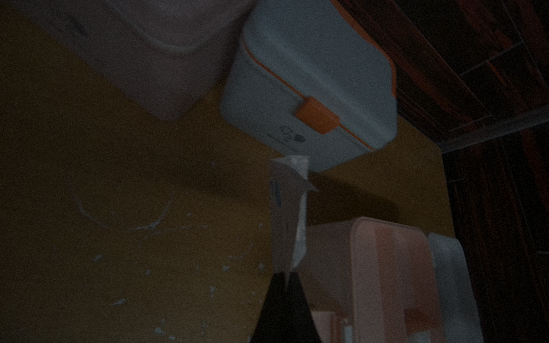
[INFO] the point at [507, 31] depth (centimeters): 40.1
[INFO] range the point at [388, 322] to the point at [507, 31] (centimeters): 59.1
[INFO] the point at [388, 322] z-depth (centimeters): 21.7
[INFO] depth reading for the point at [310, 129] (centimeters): 25.2
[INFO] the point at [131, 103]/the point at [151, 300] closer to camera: point at [151, 300]
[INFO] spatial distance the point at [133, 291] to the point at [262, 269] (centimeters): 14.6
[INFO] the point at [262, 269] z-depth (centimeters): 27.0
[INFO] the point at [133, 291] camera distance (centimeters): 19.7
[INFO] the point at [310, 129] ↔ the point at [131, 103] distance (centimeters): 22.5
